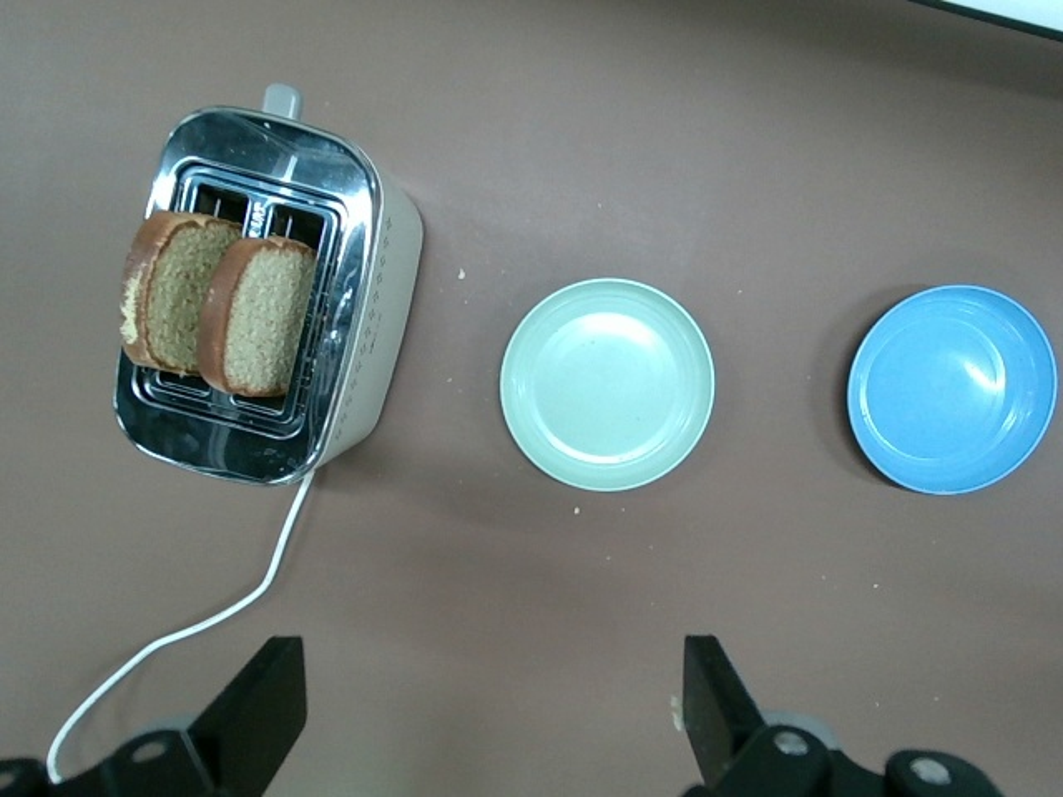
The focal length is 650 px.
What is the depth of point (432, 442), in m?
0.63
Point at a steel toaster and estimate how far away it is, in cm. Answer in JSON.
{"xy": [259, 170], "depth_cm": 42.0}
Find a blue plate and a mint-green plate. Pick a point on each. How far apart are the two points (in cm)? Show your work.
Blue plate: pixel (954, 369), depth ≈ 60.9 cm
Mint-green plate: pixel (607, 366), depth ≈ 61.2 cm
Gap in the image plane ≈ 33.2 cm
Depth gap = 61.2 − 60.9 = 0.3 cm
Total distance = √(gap in the image plane² + depth gap²) = √(33.2² + 0.3²) = 33.2 cm
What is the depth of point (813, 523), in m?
0.64
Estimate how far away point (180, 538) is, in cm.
63.9
